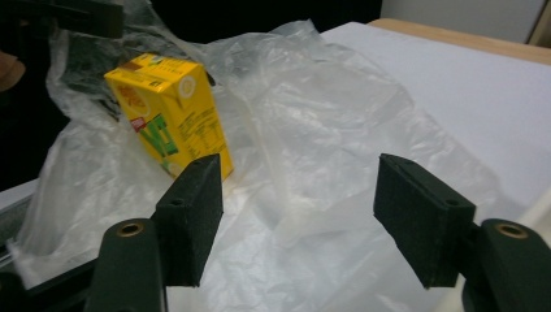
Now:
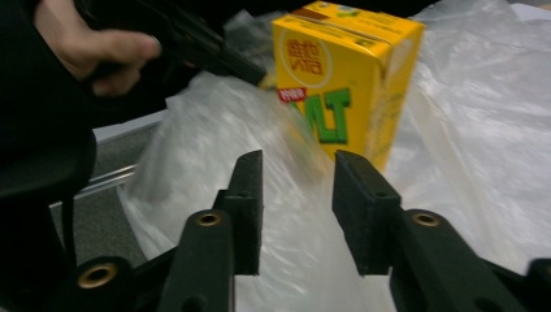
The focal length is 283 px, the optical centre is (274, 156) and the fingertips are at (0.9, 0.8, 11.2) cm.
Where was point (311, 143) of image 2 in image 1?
[165, 156]
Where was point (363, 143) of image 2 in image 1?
[186, 149]
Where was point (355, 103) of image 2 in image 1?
[168, 122]
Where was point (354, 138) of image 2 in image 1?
[179, 147]
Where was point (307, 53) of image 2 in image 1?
[130, 94]
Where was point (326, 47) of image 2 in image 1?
[136, 89]
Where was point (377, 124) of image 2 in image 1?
[197, 133]
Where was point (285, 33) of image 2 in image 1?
[113, 82]
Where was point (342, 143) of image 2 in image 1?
[176, 152]
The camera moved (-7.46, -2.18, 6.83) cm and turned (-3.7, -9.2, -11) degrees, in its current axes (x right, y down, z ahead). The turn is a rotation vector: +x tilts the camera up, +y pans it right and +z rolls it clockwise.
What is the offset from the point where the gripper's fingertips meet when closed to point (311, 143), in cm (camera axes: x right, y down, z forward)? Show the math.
In image 1: (165, 156)
Lens distortion: small
Without the rotation = (165, 156) rotated by (3.7, 9.2, 11) degrees = (218, 122)
Shift in x = 218 - 311 = -93 px
Pixels from centre = 218 - 274 = -56 px
Depth = (focal length * move right - pixels from centre * move ahead) / shift = (283 * (-7.46) - (-56) * 6.83) / (-93) = (-2111.18 - (-382.48)) / (-93) = -1728.7 / (-93) = 18.6 cm
Right of the camera = (x - centre x) * depth / focal length = (311 - 274) * 18.6 / 283 = 2.4 cm
Down from the camera = (y - centre y) * depth / focal length = (143 - 156) * 18.6 / 283 = -0.9 cm
Offset = (right, down, depth) - fingertips = (2.4, -0.9, 18.6) - (0.9, 0.8, 11.2) = (1.5, -1.7, 7.4) cm
Between the fingers? no
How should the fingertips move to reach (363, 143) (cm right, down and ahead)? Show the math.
In image 1: (186, 149)
Lens distortion: small
Without the rotation = (186, 149) rotated by (3.7, 9.2, 11) degrees = (238, 119)
Shift in x = 238 - 363 = -125 px
Pixels from centre = 238 - 274 = -36 px
Depth = (focal length * move right - pixels from centre * move ahead) / shift = (283 * (-7.46) - (-36) * 6.83) / (-125) = (-2111.18 - (-245.88)) / (-125) = -1865.3 / (-125) = 14.9 cm
Right of the camera = (x - centre x) * depth / focal length = (363 - 274) * 14.9 / 283 = 4.7 cm
Down from the camera = (y - centre y) * depth / focal length = (143 - 156) * 14.9 / 283 = -0.7 cm
Offset = (right, down, depth) - fingertips = (4.7, -0.7, 14.9) - (0.9, 0.8, 11.2) = (3.8, -1.5, 3.7) cm
Between the fingers? no
